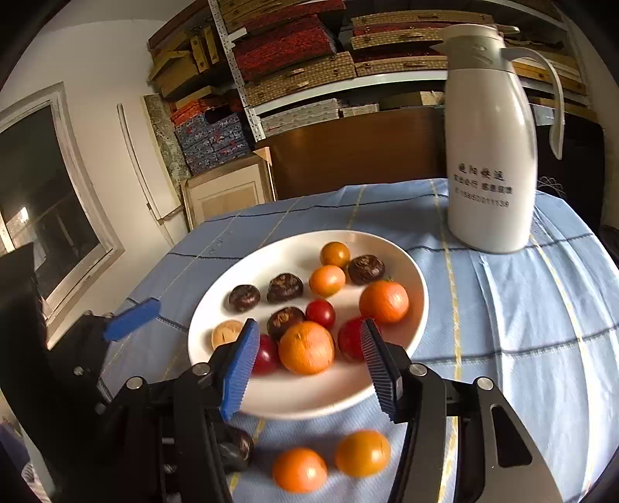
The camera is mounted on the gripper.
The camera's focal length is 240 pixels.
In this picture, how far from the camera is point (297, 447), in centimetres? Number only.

14.8

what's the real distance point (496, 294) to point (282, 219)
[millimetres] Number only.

419

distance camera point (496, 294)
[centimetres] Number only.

20.1

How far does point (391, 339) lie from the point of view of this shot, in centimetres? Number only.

19.1

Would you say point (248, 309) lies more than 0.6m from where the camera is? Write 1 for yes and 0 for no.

0

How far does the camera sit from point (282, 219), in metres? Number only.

0.501

